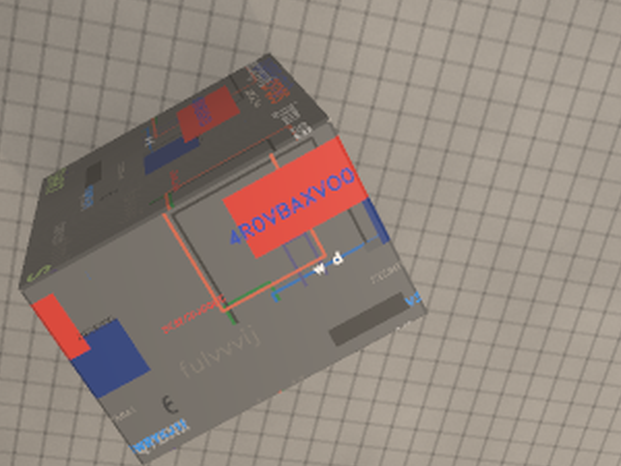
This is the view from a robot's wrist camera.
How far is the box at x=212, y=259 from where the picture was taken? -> roughly 20.9 cm
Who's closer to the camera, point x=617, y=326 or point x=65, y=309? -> point x=65, y=309
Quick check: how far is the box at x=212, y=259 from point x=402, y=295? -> roughly 4.5 cm
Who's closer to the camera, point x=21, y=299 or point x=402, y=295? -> point x=402, y=295
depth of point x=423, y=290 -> roughly 31.6 cm
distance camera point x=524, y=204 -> roughly 31.2 cm
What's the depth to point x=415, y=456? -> roughly 33.8 cm
